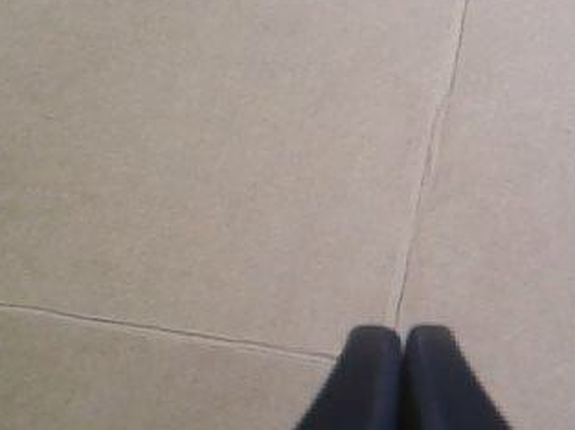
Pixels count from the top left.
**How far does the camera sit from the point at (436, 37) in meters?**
0.323

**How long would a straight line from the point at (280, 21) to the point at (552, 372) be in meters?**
0.161

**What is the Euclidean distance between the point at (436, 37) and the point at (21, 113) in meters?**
0.147

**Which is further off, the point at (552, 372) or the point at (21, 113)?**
point at (21, 113)

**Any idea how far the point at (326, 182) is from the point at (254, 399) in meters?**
0.074

